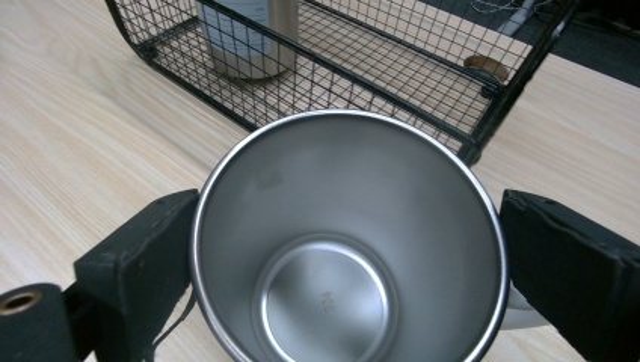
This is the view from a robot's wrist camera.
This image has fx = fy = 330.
Prompt: Order the steel cup near (347, 249) and the spot at (62, 204) by distance to the camera: which is closest?
Response: the steel cup near (347, 249)

Prompt: I want to know how far the spot at (430, 234) is from the camera. Measure in inches. A rough figure will do.
Response: 4 inches

Prompt: What is the range offset of the spot at (100, 71) behind the spot at (302, 335), in inches? A rough figure will do.
Response: 8 inches

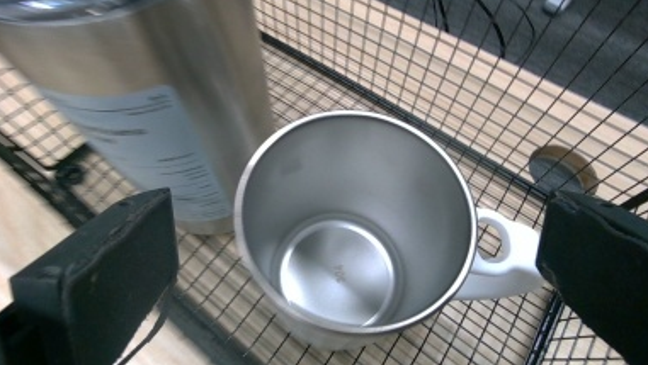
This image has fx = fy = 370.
Prompt: Order the tumbler near (133, 73) and the spot at (555, 153) by distance to the camera: which is closest?
Response: the tumbler near (133, 73)

Prompt: I want to know how far the spot at (257, 60) is from the camera. Measure in inches. A rough figure will do.
Response: 6 inches

Prompt: What is the range offset of the spot at (616, 14) behind the spot at (407, 355), in inches? A rough figure will do.
Response: 42 inches

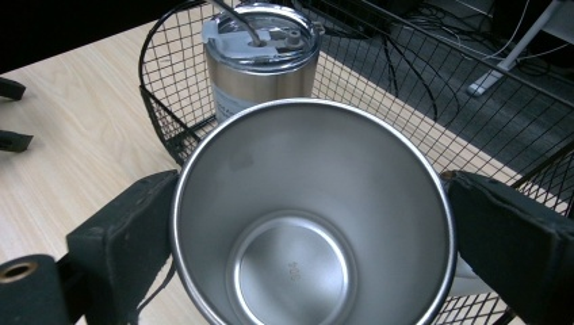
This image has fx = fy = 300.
Prompt: Order the spot at (544, 58) and the steel cup near (312, 218) by distance to the camera: which is closest?
Response: the steel cup near (312, 218)

Prompt: I want to know how far the spot at (517, 35) is from the camera. Measure in inches. A rough figure will do.
Response: 64 inches

Prompt: What is the range offset of the spot at (76, 138) behind the spot at (62, 210), in inches? A rough figure will do.
Response: 2 inches

